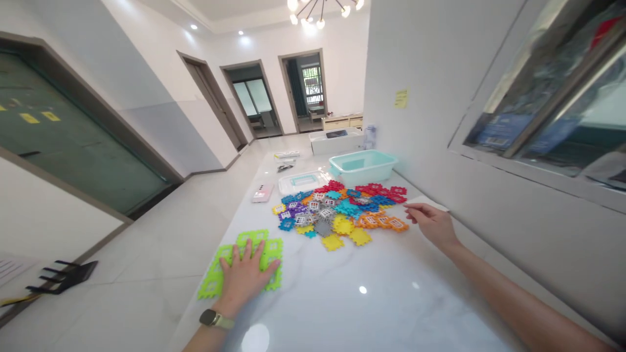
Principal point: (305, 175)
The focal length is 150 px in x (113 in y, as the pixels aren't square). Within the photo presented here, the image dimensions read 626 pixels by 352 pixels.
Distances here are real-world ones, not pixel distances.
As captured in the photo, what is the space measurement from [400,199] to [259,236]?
19.68 inches

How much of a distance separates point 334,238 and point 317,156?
700 mm

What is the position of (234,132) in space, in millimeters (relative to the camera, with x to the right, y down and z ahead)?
(-1737, -1400, 3725)

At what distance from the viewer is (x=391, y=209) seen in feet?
1.600

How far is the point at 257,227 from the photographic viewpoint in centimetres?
52.4

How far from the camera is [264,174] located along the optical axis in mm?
866

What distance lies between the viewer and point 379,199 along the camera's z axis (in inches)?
21.05

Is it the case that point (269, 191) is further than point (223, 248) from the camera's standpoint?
Yes

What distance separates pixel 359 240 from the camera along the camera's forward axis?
0.409 metres

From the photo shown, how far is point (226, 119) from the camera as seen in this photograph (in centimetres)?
332.1

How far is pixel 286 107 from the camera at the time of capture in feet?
12.375

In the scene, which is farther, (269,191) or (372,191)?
(269,191)

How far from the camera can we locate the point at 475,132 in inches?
14.09

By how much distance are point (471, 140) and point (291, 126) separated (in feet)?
13.507

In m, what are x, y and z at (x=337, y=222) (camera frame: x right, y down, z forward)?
(0.101, 0.191, 0.462)

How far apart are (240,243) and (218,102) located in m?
3.772

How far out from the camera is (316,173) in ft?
2.534

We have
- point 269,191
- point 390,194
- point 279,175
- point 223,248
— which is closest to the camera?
point 223,248

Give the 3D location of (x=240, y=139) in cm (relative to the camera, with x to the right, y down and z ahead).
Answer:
(-170.5, -124.6, 403.5)

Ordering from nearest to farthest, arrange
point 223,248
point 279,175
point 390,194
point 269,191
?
point 223,248 → point 390,194 → point 269,191 → point 279,175

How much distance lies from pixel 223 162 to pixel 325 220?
9.536 ft

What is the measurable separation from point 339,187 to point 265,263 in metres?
0.413

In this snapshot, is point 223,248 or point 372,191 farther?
point 372,191
